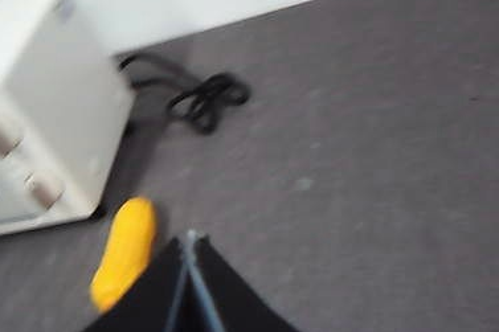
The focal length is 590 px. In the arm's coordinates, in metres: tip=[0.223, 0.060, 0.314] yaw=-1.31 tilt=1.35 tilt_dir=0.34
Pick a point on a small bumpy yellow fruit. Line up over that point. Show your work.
Small bumpy yellow fruit: at (123, 251)
Going straight down, the gripper lands: below the picture
Error right in the picture ≈ -0.157 m
Error up in the picture ≈ 0.289 m
Picture right, in the arm's axes = (cos(yaw), sin(yaw)) = (cos(-1.31), sin(-1.31)) = (0.258, -0.966)
Picture up, in the arm's axes = (-sin(yaw), cos(yaw)) = (0.966, 0.258)
Move = error right × picture right + error up × picture up = -0.157 × (0.258, -0.966) + 0.289 × (0.966, 0.258) = (0.239, 0.226) m
New position = tip + move = (0.223, 0.060) + (0.239, 0.226) = (0.462, 0.286) m
Length of the move = √(0.239² + 0.226²) = 0.329 m
Lined up before moving (within 0.02 m)? 0.329 ≥ 0.02, so no
